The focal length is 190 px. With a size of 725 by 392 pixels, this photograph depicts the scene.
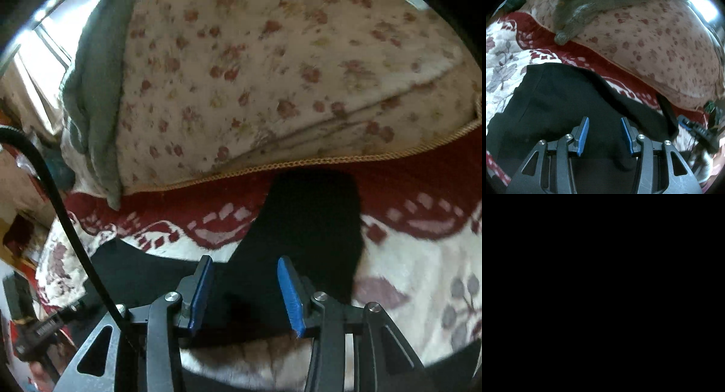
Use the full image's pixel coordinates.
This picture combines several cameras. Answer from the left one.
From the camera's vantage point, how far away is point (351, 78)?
15.6cm

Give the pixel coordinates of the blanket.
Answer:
[421,272]

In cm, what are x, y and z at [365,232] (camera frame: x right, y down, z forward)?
(12.2, 1.9, 15.5)

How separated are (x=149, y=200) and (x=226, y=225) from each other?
9.54 inches

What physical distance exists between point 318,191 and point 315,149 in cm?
6.8

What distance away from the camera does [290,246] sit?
16.9 cm

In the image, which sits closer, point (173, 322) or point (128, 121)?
point (173, 322)

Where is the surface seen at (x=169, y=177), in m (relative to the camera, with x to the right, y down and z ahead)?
(-0.148, -0.074, 0.352)

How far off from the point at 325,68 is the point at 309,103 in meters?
0.06

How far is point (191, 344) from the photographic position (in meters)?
0.15

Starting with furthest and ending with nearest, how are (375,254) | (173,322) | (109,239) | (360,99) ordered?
1. (109,239)
2. (360,99)
3. (375,254)
4. (173,322)

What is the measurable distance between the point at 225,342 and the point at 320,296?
11.3cm

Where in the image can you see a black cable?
[60,205]

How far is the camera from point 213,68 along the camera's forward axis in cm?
21.9

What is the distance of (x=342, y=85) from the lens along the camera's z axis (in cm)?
16.6

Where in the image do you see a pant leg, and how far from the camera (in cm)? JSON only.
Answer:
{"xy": [309, 223], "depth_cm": 17.8}

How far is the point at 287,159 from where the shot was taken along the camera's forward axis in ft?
0.83

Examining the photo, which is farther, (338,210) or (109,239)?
(109,239)

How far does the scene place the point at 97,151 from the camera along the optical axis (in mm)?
340

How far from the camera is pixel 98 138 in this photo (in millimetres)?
330
